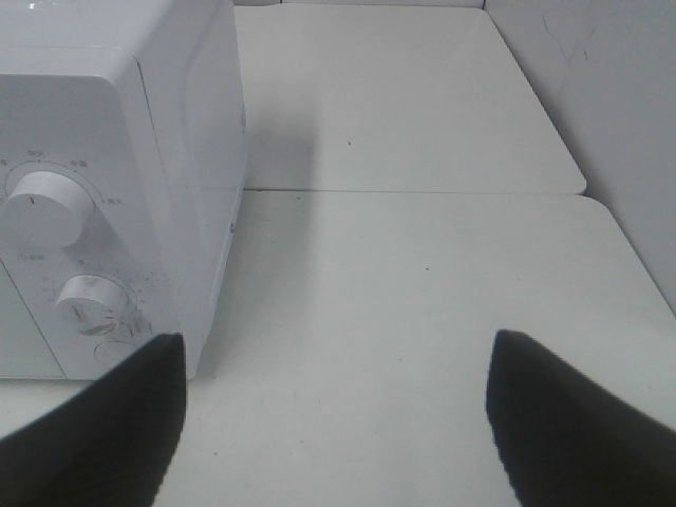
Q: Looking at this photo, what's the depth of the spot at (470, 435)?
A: around 0.387 m
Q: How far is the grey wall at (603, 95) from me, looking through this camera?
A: around 0.601 m
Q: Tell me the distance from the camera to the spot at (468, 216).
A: around 0.578 m
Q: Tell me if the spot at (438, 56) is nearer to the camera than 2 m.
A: yes
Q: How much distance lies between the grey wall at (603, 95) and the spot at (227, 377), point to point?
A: around 0.505 m
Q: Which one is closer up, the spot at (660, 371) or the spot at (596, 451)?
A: the spot at (596, 451)
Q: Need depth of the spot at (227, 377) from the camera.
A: around 0.419 m
